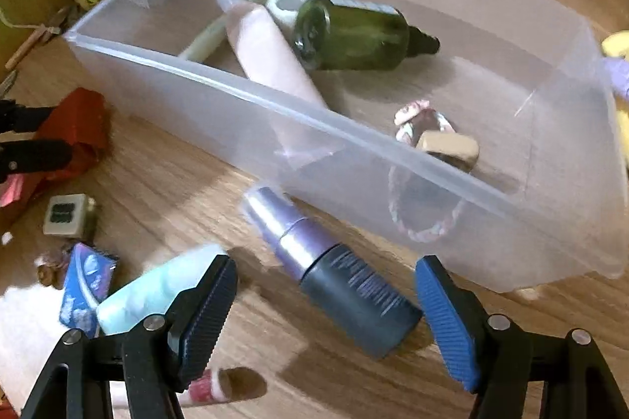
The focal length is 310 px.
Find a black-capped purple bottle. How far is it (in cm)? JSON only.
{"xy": [364, 306], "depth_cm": 10.2}
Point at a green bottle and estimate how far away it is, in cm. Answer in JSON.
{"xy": [336, 32], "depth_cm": 13.5}
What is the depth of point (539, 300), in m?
0.121
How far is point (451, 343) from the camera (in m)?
0.073
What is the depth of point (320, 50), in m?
0.141
